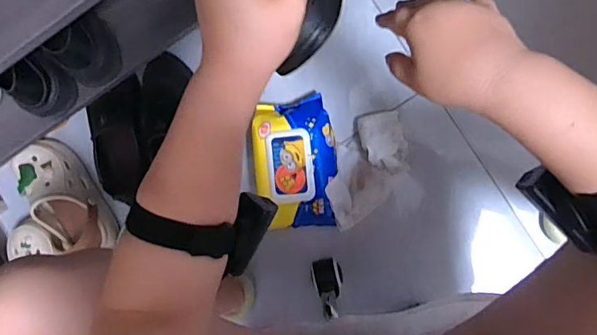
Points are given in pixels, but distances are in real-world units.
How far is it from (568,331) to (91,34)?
65.3 cm

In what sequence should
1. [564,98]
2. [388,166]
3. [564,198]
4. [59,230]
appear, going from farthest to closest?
1. [59,230]
2. [388,166]
3. [564,198]
4. [564,98]

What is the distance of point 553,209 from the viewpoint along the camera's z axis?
0.35 meters

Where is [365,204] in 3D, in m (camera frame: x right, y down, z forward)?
(0.112, 0.062, 0.784)

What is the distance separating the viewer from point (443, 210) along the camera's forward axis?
78.3 centimetres

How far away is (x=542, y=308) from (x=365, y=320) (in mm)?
246

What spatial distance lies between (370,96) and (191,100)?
0.51 meters

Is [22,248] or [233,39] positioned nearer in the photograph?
[233,39]

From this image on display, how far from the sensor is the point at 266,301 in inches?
31.76

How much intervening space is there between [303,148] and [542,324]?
0.40 m

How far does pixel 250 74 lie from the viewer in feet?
1.04

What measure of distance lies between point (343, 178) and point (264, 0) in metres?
0.50

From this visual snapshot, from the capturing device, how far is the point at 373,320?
0.63 metres

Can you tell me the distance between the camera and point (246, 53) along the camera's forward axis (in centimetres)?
30.9

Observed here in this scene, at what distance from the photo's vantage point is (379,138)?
0.75m

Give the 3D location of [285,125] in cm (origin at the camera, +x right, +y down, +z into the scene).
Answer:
(-2.1, -6.6, 73.8)

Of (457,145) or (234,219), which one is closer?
(234,219)

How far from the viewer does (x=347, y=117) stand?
0.80m

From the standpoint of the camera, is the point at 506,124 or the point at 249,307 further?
the point at 249,307

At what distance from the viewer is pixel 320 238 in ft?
2.67

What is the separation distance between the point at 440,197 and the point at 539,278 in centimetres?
33.4

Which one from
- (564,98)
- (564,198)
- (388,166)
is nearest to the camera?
(564,98)

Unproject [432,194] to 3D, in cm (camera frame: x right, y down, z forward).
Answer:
(22.4, 4.6, 78.7)
